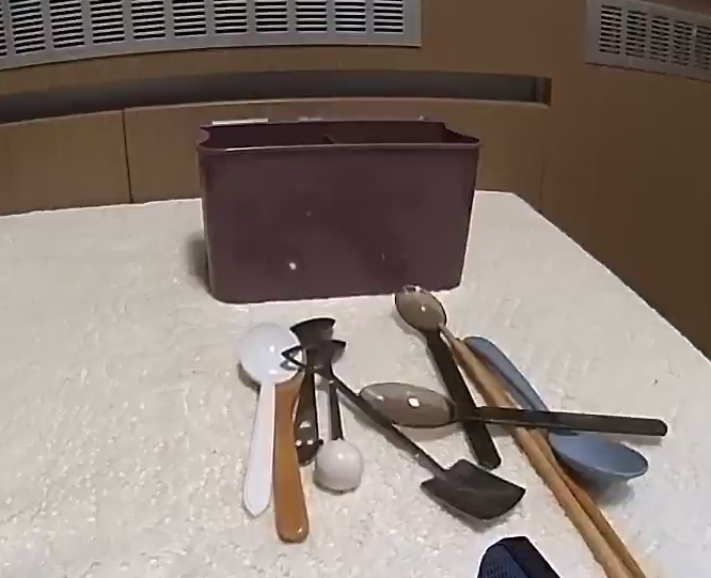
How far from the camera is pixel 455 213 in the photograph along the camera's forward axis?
0.444m

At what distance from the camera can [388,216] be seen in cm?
43.1

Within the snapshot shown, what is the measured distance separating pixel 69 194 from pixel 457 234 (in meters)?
0.378

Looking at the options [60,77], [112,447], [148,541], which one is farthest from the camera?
[60,77]

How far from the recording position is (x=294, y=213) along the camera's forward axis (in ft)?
1.355

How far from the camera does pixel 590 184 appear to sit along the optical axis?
72.8 cm

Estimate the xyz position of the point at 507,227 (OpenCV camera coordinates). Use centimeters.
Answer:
(14.2, -5.8, 59.7)

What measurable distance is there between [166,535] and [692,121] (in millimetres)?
762

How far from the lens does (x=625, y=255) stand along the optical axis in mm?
783

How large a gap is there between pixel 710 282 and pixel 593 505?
704 millimetres

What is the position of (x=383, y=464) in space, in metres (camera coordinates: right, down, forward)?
(0.015, 0.080, 0.299)

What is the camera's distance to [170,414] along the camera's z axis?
1.047 feet

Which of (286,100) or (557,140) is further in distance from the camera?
(557,140)

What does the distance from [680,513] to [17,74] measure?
614 mm

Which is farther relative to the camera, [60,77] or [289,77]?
[289,77]

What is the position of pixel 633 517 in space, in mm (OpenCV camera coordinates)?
(134, 99, 272)

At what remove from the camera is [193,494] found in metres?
0.268

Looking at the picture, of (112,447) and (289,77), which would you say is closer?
(112,447)

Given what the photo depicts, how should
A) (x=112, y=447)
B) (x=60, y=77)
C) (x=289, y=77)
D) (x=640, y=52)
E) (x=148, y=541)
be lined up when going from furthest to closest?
(x=640, y=52) → (x=289, y=77) → (x=60, y=77) → (x=112, y=447) → (x=148, y=541)

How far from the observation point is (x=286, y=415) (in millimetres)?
314

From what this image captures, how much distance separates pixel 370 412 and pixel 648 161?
58.3 centimetres

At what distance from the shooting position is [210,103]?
1.963 feet

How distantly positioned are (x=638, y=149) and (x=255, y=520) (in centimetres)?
65.8
